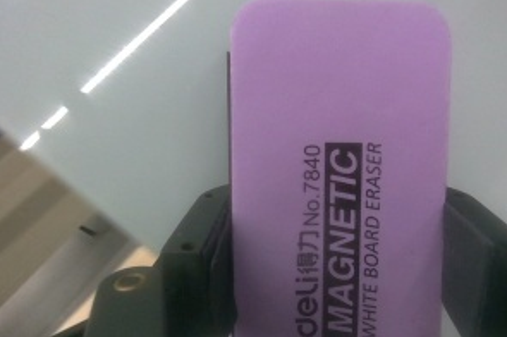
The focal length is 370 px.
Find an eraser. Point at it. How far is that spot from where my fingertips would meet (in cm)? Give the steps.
Where the fingertips would meet: pixel (327, 214), depth: about 11.4 cm
Eraser: pixel (339, 62), depth: about 8.1 cm
Forward = object depth - fingertip depth = 8.1 - 11.4 = -3.3 cm
Right of the fingertips: about 0.0 cm
Down from the fingertips: about -3.5 cm
Straight-line distance = sqrt(forward^2 + right^2 + down^2) = sqrt((-3.3)^2 + 0.0^2 + (-3.5)^2) = 4.8 cm
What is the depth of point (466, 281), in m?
0.077
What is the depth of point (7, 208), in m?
1.090
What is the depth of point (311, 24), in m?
0.080
